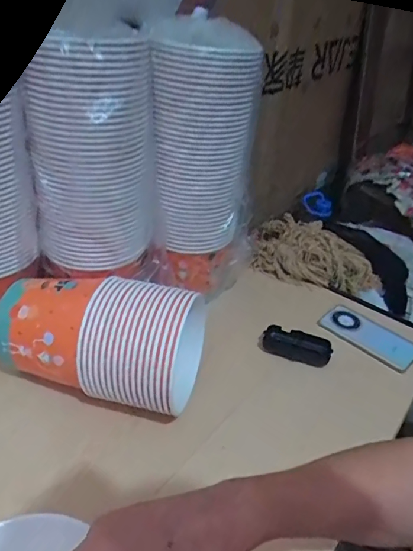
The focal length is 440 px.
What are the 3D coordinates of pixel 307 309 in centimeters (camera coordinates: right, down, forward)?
(20.2, 6.7, 87.3)

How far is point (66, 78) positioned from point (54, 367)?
350 millimetres

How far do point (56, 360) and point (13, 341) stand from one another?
0.07 m

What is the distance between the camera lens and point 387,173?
5.217 feet

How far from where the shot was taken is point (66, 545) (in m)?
0.36

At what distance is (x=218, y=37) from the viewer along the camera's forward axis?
2.012 feet

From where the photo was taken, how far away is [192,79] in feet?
1.85

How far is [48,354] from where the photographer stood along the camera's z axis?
555 millimetres

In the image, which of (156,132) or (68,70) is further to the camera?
(156,132)

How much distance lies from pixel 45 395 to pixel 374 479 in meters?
0.45

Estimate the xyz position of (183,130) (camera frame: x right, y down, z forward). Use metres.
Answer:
(-0.033, -0.202, 0.613)

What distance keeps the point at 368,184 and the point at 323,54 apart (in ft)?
1.60

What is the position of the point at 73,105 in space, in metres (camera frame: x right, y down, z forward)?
(-0.156, -0.198, 0.512)

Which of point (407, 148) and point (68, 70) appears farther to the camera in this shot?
point (407, 148)

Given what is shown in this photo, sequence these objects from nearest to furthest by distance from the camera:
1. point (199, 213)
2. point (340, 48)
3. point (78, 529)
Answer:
1. point (78, 529)
2. point (199, 213)
3. point (340, 48)

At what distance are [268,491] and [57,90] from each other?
469 millimetres

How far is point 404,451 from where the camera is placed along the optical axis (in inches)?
14.42

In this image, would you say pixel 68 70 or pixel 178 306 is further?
pixel 178 306

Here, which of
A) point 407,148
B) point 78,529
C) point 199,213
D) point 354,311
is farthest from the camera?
point 407,148

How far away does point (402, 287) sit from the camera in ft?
3.83

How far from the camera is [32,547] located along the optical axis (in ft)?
1.15

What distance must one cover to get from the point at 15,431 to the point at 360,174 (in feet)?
4.56

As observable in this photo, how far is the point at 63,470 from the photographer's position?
20.98 inches
